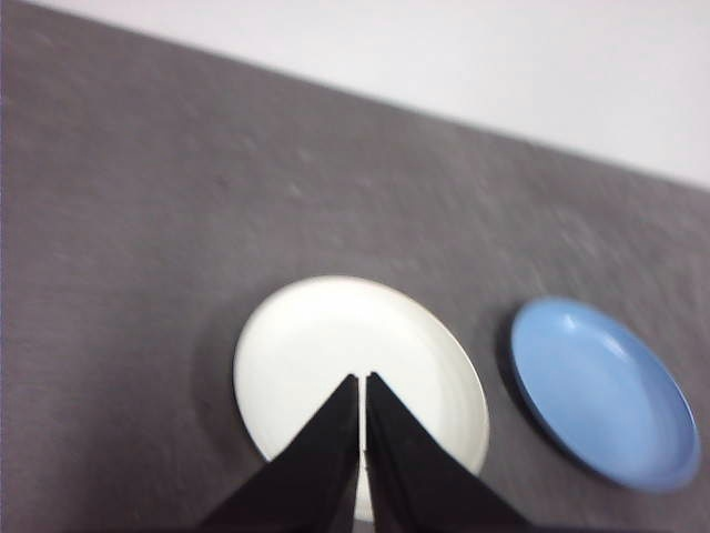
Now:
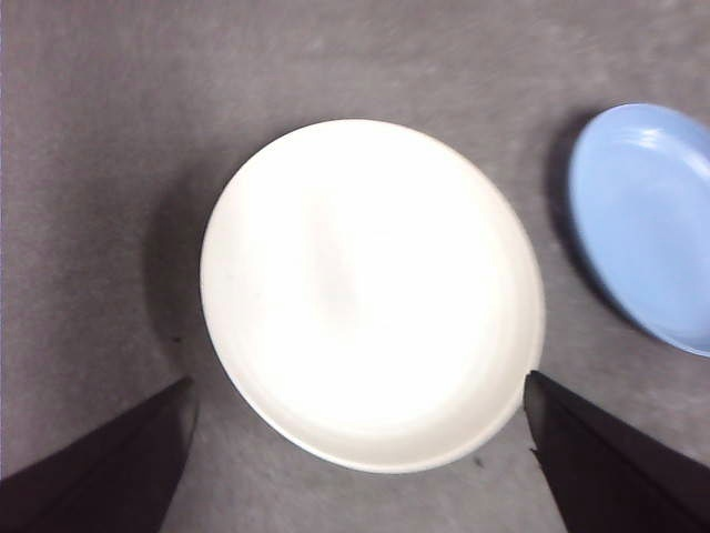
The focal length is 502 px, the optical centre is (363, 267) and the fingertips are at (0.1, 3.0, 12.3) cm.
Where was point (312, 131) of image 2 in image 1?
[328, 281]
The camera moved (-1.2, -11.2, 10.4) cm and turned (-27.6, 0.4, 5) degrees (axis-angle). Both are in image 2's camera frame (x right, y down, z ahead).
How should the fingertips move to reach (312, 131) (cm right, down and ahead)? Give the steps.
Same point in image 1: (328, 281)
Lens distortion: small
With the camera's turn undone = (328, 281) rotated by (27.6, -0.4, -5) degrees = (310, 26)
Disparity in y = 26 − 131 = -105 px
Pixels from centre = 26 − 267 = -241 px
Depth = (focal length × move down − pixels from centre × move ahead) / disparity = (502 × (-11.2) − (-241) × 10.4) / (-105) = (-5622.4 − (-2506.4)) / (-105) = -3116 / (-105) = 29.7 cm
Right of the camera = (x − centre x) × depth / focal length = (312 − 363) × 29.7 / 502 = -3.0 cm
Down from the camera = (y − centre y) × depth / focal length = (131 − 267) × 29.7 / 502 = -8.0 cm
From the fingertips = (right, down, depth) − fingertips = (-3.0, -8.0, 29.7) − (0.1, 3.0, 12.3) = (-3.1, -11.0, 17.4) cm
Would the fingertips close on that exact spot? no
